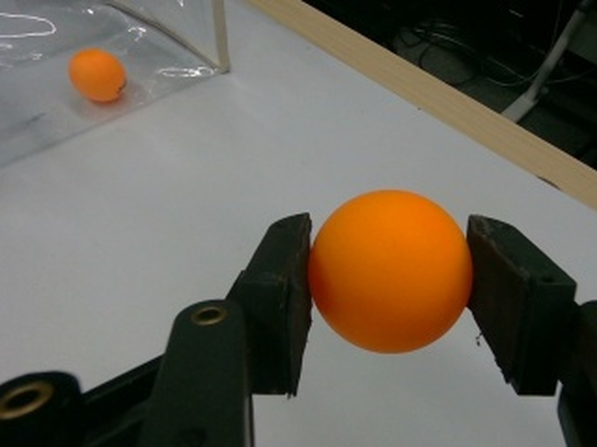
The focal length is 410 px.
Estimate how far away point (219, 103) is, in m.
0.364
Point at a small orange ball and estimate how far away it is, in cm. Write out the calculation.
Location: (96, 71)
Endpoints: (97, 49), (97, 101)
Apparent span = 101 − 49 = 52 px
Actual span ≈ 4.0 cm
Depth = focal length × actual span ÷ apparent span = 410 × 4.0 ÷ 52 = 31.5 cm
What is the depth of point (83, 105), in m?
0.334
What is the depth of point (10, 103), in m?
0.321
